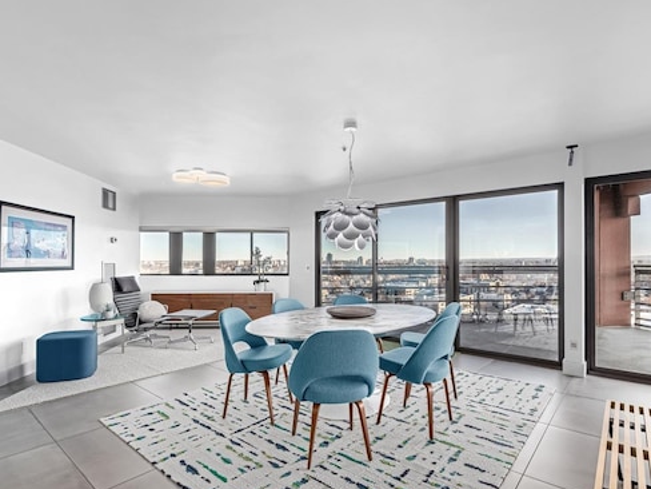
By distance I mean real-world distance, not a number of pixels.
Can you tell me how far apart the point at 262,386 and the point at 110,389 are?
152 cm

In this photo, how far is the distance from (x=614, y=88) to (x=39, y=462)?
4.72 metres

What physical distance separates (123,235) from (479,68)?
20.1 ft

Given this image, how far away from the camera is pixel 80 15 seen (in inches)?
73.3

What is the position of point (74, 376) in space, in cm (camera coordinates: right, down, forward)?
(-270, 141, 381)

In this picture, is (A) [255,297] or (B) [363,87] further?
(A) [255,297]

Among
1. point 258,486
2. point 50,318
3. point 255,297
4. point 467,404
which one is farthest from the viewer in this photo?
point 255,297

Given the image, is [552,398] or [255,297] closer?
[552,398]

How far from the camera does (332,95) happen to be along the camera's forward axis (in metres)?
2.78

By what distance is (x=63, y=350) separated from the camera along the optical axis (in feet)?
12.3

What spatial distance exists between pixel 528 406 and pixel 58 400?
4.26 m

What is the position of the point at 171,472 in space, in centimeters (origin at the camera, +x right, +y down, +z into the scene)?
(-94, 139, 216)

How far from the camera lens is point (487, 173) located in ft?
15.9

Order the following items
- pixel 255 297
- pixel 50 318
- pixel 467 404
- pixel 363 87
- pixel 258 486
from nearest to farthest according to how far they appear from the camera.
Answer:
1. pixel 258 486
2. pixel 363 87
3. pixel 467 404
4. pixel 50 318
5. pixel 255 297

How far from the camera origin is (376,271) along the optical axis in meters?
6.08

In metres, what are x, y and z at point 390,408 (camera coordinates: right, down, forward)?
(0.55, 1.41, 3.10)

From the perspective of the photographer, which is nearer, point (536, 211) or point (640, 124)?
point (640, 124)

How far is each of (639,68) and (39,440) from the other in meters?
4.85

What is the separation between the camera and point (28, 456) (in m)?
2.33

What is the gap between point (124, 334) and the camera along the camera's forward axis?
603 centimetres

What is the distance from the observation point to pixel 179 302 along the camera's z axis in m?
6.74

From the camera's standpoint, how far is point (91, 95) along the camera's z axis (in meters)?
2.76

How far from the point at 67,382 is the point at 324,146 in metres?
3.72
